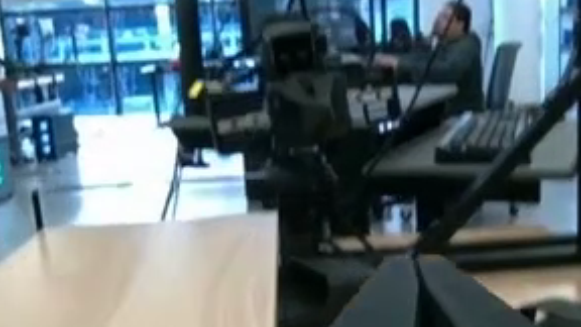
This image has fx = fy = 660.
Seen from the camera, the point at (x=473, y=265) lies at a depth of 80 centimetres.
The picture puts the point at (x=228, y=251) at a depth of 47 centimetres.
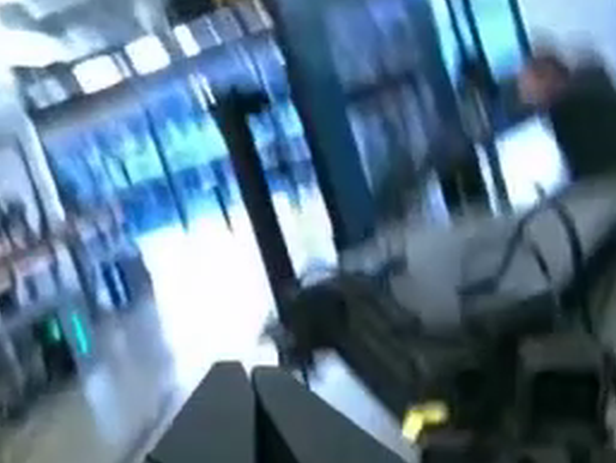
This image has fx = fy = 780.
Seen from the camera, the point at (x=547, y=435) lies at a depth of 50 centimetres.
The picture puts the point at (x=183, y=238) at a depth of 492 centimetres.
